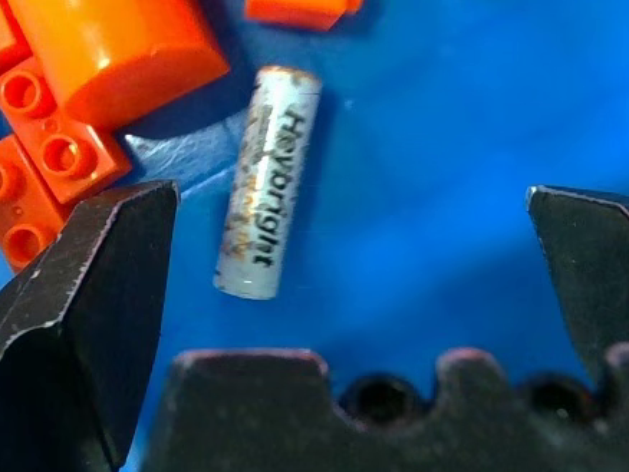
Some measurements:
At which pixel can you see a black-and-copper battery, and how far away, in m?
can't see any black-and-copper battery
The surface at x=289, y=296 closer than the surface at x=94, y=237?
no
